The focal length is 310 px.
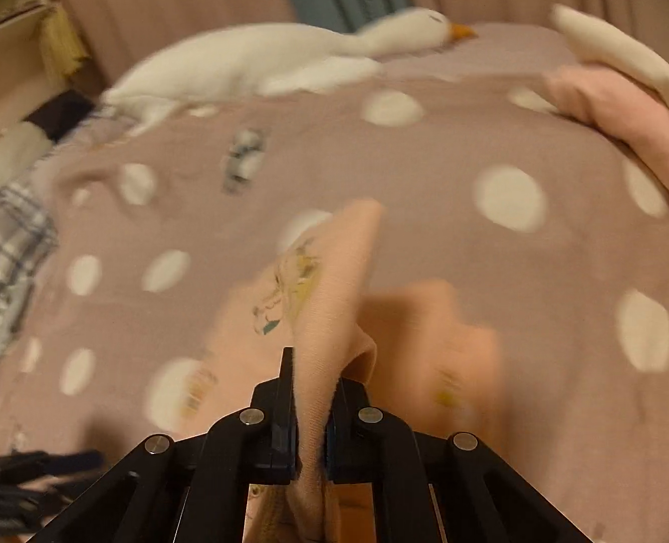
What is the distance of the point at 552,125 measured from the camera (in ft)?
0.867

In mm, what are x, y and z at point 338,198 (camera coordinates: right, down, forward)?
(5, -77, 322)

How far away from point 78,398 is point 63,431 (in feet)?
0.155

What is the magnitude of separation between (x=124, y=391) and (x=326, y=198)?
29.4cm

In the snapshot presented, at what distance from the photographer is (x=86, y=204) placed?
0.424 meters

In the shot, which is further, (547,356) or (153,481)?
(547,356)

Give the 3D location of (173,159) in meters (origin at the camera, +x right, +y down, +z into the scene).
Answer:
(-0.250, -0.179, 0.416)

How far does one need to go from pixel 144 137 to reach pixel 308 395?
1.773 feet

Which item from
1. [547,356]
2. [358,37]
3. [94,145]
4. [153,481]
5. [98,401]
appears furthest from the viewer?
[94,145]

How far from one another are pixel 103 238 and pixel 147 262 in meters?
0.129

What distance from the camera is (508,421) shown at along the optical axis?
152 millimetres

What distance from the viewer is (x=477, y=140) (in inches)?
11.53

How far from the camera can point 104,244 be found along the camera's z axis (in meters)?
0.404

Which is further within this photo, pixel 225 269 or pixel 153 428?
pixel 225 269

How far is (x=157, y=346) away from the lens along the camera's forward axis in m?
0.274

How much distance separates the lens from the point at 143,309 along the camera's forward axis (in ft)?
1.049

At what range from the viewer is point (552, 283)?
205mm

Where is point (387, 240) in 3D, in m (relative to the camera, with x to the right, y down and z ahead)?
(0.049, -0.029, 0.282)

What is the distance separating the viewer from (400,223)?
288mm

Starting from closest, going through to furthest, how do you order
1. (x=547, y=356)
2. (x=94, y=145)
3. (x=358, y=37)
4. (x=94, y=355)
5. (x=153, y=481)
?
1. (x=153, y=481)
2. (x=547, y=356)
3. (x=94, y=355)
4. (x=358, y=37)
5. (x=94, y=145)

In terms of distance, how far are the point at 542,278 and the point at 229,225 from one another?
0.342 meters

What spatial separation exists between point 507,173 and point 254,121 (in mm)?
342

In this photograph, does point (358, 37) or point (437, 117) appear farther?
point (358, 37)
